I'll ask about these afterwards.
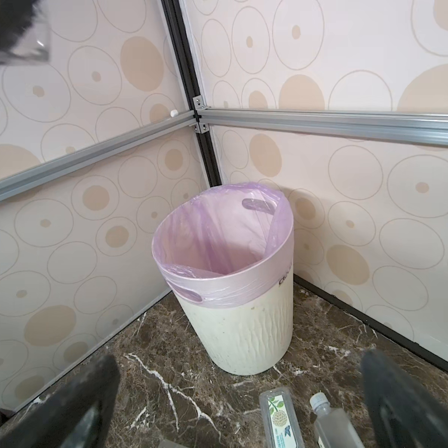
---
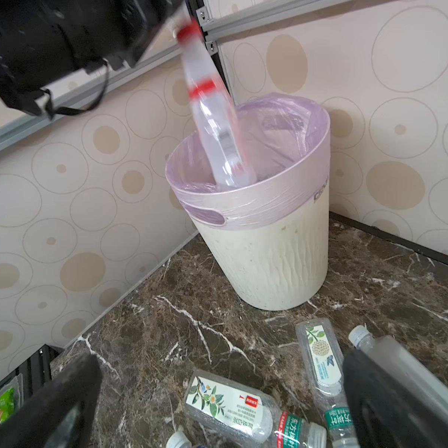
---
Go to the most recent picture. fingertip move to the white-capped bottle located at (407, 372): right 243 mm, down 222 mm, forward 143 mm
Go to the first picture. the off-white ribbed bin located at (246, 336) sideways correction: right 15 mm
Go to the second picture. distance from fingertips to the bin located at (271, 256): 297 mm
